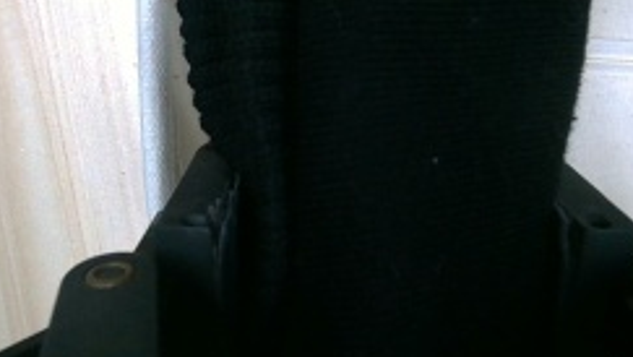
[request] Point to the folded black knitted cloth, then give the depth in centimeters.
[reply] (423, 128), 7.0 centimeters
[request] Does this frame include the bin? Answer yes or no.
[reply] no
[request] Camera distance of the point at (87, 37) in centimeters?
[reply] In camera coordinates, the point at (87, 37) has a depth of 21.0 centimeters.
